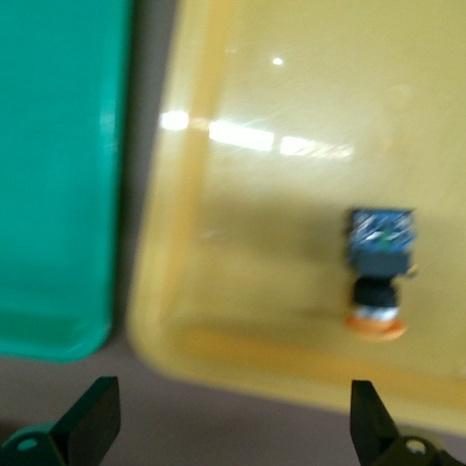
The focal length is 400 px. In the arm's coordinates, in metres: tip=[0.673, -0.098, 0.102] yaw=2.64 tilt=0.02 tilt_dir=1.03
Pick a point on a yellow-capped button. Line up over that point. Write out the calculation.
Yellow-capped button: at (379, 266)
Where the gripper would land: (247, 314)
Offset right in the image ≈ 0.079 m
Offset up in the image ≈ 0.037 m
Image right, in the arm's axes = (cos(yaw), sin(yaw)) = (cos(2.64), sin(2.64)) = (-0.877, 0.481)
Image up, in the arm's axes = (-sin(yaw), cos(yaw)) = (-0.481, -0.877)
Move = offset right × image right + offset up × image up = 0.079 × (-0.877, 0.481) + 0.037 × (-0.481, -0.877) = (-0.087, 0.006) m
New position = tip + move = (0.673, -0.098) + (-0.087, 0.006) = (0.586, -0.092) m
Distance to move = √((-0.087)² + 0.006²) = 0.087 m
Lined up already (within 0.02 m)? 0.087 ≥ 0.02, so no
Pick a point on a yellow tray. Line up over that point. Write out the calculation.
Yellow tray: at (243, 255)
Where the gripper would land: (247, 314)
Offset right in the image ≈ -0.003 m
Offset up in the image ≈ 0.041 m
Image right, in the arm's axes = (cos(yaw), sin(yaw)) = (cos(2.64), sin(2.64)) = (-0.877, 0.481)
Image up, in the arm's axes = (-sin(yaw), cos(yaw)) = (-0.481, -0.877)
Move = offset right × image right + offset up × image up = -0.003 × (-0.877, 0.481) + 0.041 × (-0.481, -0.877) = (-0.017, -0.037) m
New position = tip + move = (0.673, -0.098) + (-0.017, -0.037) = (0.656, -0.135) m
Distance to move = √((-0.017)² + (-0.037)²) = 0.041 m
Lined up already (within 0.02 m)? 0.041 ≥ 0.02, so no
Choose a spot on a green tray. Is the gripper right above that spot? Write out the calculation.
Green tray: at (27, 184)
Where the gripper would land: (247, 314)
Offset right in the image ≈ -0.142 m
Offset up in the image ≈ 0.089 m
Image right, in the arm's axes = (cos(yaw), sin(yaw)) = (cos(2.64), sin(2.64)) = (-0.877, 0.481)
Image up, in the arm's axes = (-sin(yaw), cos(yaw)) = (-0.481, -0.877)
Move = offset right × image right + offset up × image up = -0.142 × (-0.877, 0.481) + 0.089 × (-0.481, -0.877) = (0.082, -0.146) m
New position = tip + move = (0.673, -0.098) + (0.082, -0.146) = (0.755, -0.244) m
Distance to move = √(0.082² + (-0.146)²) = 0.167 m
Lined up (within 0.02 m)? 0.167 ≥ 0.02, so no
